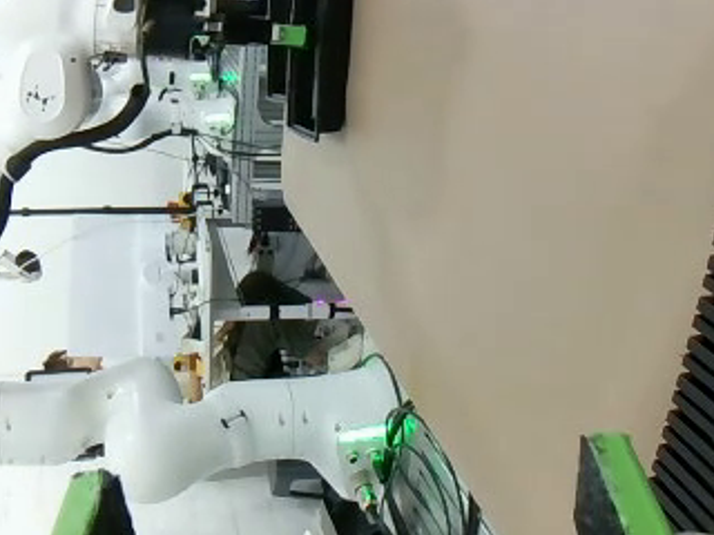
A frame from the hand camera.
The spot at (56, 440) — depth in cm?
Answer: approximately 100.6 cm
The spot at (554, 366) — depth in cm?
Answer: approximately 42.1 cm
The spot at (407, 458) — depth in cm?
Answer: approximately 102.8 cm
The spot at (52, 255) — depth in cm?
Answer: approximately 274.3 cm
